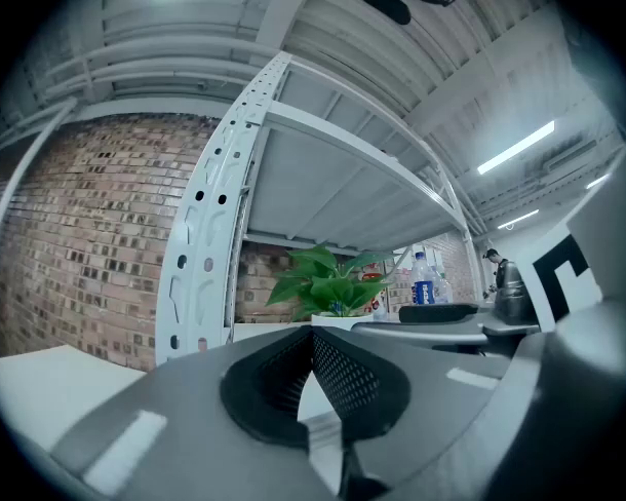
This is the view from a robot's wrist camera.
Need to know the nearer one: pixel x=306, y=209 or pixel x=294, y=242.
A: pixel x=294, y=242
B: pixel x=306, y=209
=> B
What is the depth value of pixel x=366, y=239?
A: 81 cm
B: 38 cm
=> A
Report the depth value at pixel x=184, y=314.
A: 4 cm
B: 35 cm
C: 9 cm
D: 18 cm
=> C
Any idea how far pixel x=294, y=242 is from pixel x=306, y=209?
A: 40 cm
B: 28 cm
=> B
Does pixel x=213, y=130 or pixel x=202, y=322 sit farther from the camera?
A: pixel x=213, y=130
B: pixel x=202, y=322
=> A
So how far away from us is pixel x=210, y=316 in this picture?
A: 19 cm
B: 10 cm
=> B
